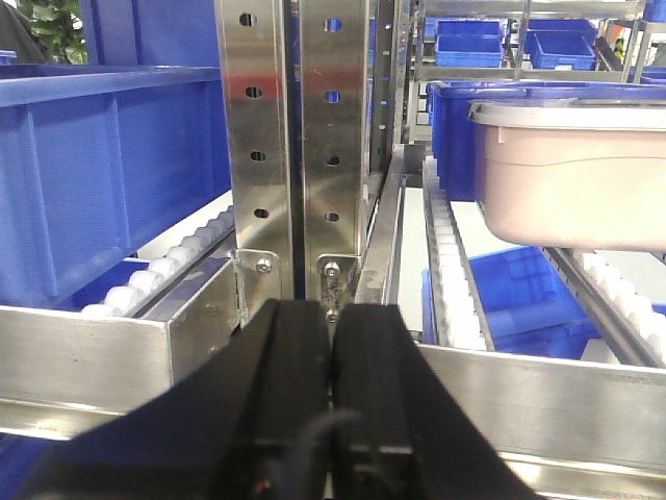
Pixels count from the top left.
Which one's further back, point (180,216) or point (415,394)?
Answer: Point (180,216), by depth.
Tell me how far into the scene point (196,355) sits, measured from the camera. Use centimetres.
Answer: 37.3 cm, roughly.
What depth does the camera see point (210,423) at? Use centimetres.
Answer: Approximately 6.6 cm.
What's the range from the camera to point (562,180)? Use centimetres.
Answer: I'd say 53.5 cm.
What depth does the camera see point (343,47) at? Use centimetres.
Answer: Roughly 34.1 cm.
